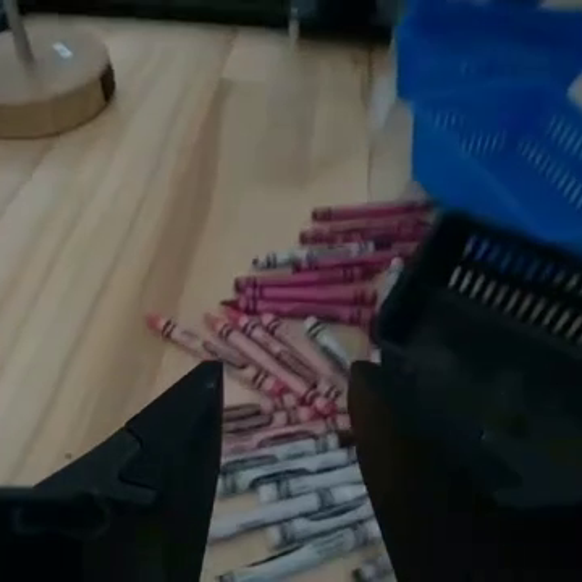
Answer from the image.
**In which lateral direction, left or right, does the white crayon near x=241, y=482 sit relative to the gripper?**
Left.

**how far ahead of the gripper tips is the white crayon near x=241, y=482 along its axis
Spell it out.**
One hundred three millimetres.

